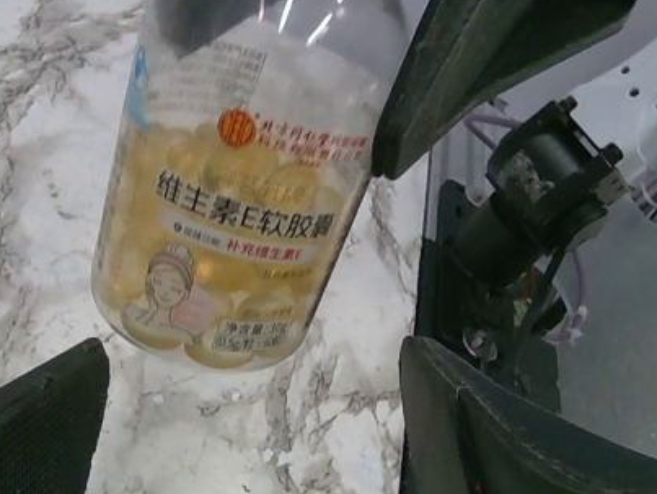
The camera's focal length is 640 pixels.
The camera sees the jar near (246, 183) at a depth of 0.107 meters.
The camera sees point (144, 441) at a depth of 0.317 meters.
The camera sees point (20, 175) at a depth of 0.386 meters.
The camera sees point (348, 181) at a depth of 0.113 meters.
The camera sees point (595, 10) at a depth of 0.146 meters.
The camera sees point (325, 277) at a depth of 0.127 meters.
